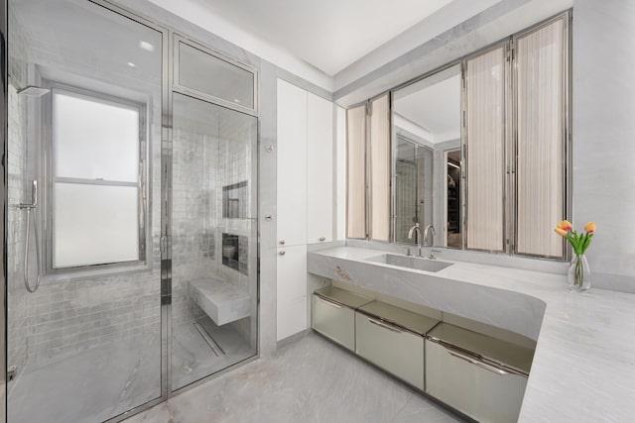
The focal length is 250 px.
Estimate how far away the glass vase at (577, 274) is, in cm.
125.8
